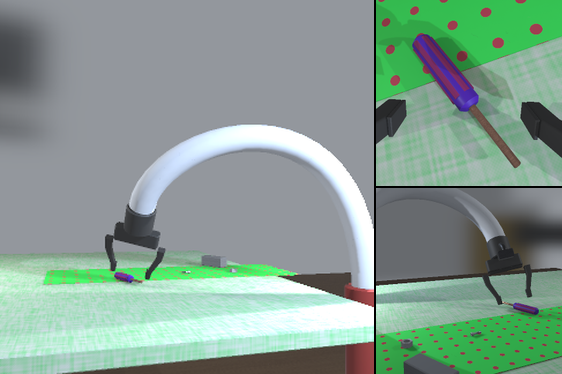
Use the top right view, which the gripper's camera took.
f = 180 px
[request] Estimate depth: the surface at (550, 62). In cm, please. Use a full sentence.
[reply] Seen from the camera, the surface at (550, 62) lies at a depth of 13.7 centimetres.
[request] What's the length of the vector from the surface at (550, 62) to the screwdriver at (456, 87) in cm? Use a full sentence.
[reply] The distance of the surface at (550, 62) from the screwdriver at (456, 87) is about 7.5 centimetres.
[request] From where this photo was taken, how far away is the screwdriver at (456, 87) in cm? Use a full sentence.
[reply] The scene depth at the screwdriver at (456, 87) is 12.8 centimetres.
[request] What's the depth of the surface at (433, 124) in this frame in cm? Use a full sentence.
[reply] By my estimate, the surface at (433, 124) is 14.8 centimetres from the camera.
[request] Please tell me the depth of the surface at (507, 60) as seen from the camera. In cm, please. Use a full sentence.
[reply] The picture puts the surface at (507, 60) at a depth of 14.4 centimetres.
